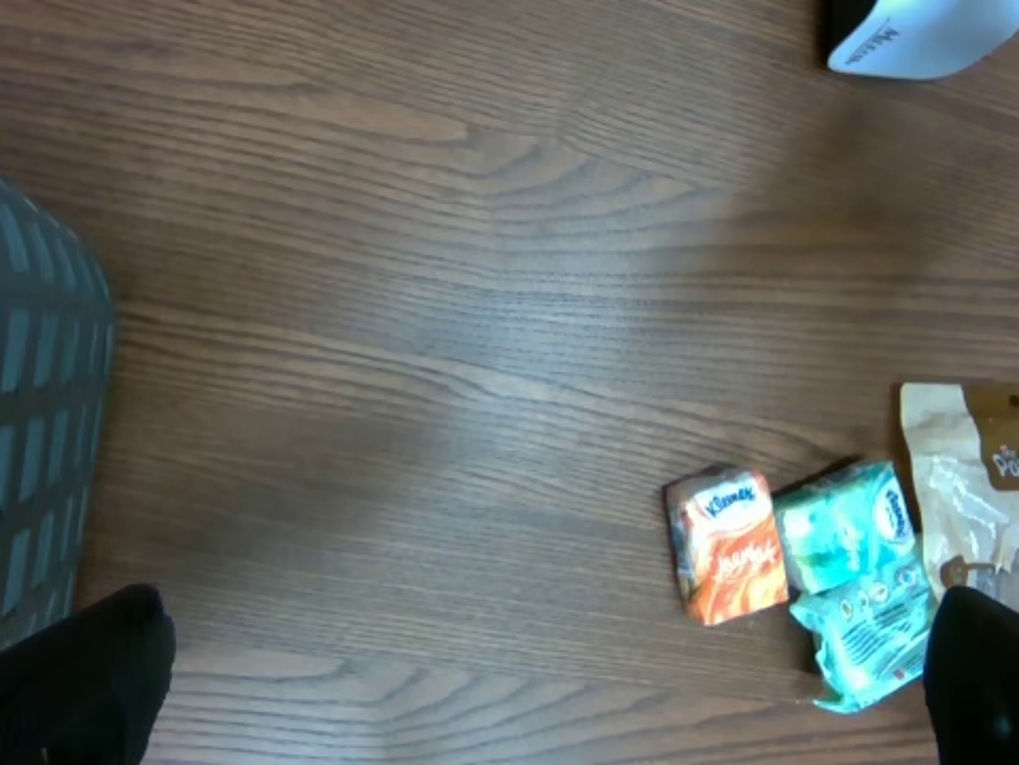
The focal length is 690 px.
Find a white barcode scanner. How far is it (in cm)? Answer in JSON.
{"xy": [905, 39], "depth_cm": 36.6}
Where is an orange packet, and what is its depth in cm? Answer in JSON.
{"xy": [724, 538], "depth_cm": 36.1}
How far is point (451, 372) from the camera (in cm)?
36.1
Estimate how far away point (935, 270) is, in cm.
41.9
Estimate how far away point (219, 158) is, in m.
0.334
